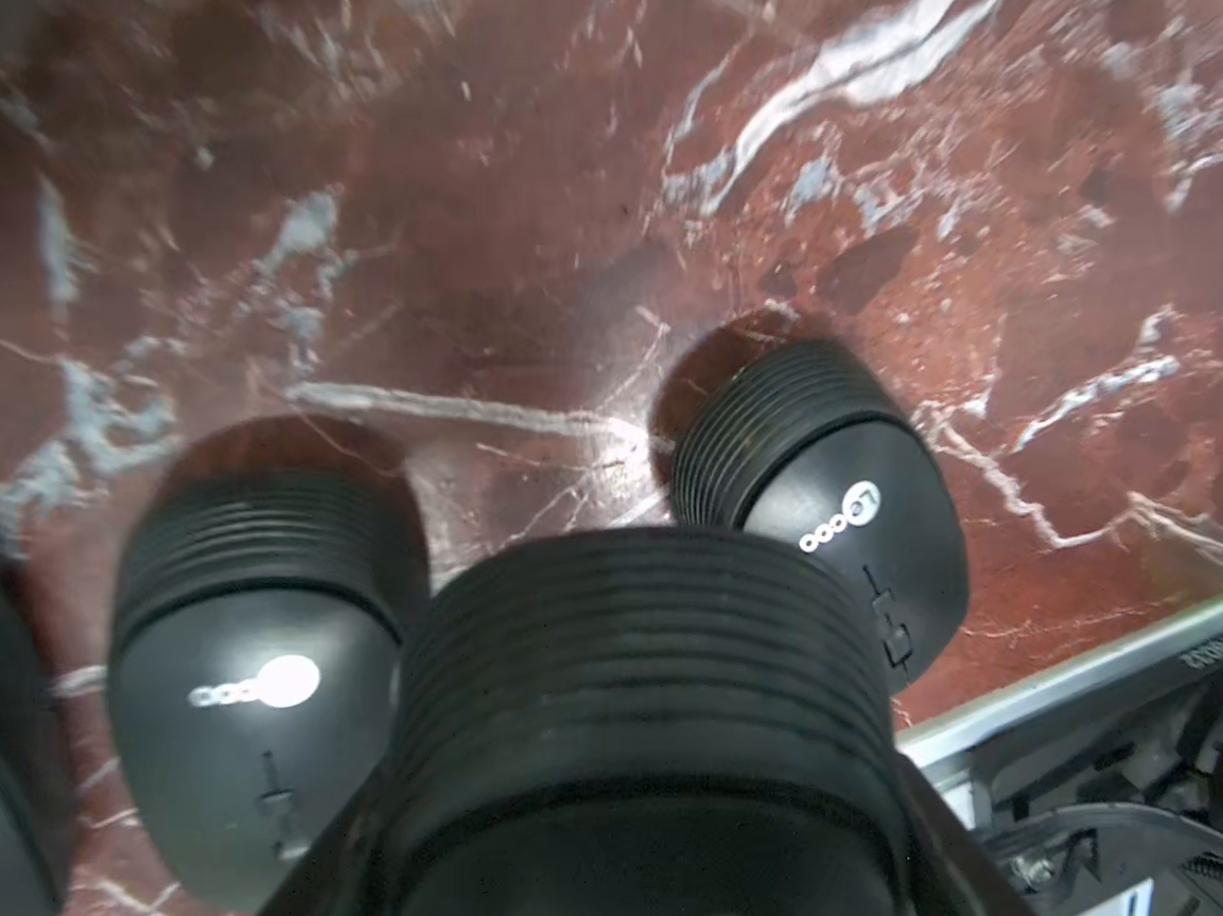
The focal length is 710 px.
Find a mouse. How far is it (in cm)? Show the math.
Location: (272, 568)
Opposite edges: (188, 889), (305, 471)
Apparent size = √((305 - 188)² + (889 - 471)²) = 434 px
Physical size ≈ 8.6 cm
Distance from the camera = focal length × physical size / apparent size = 710 × 8.6 / 434 = 14.1 cm
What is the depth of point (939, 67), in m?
0.172
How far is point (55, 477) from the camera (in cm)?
14.3
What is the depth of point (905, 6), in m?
0.166
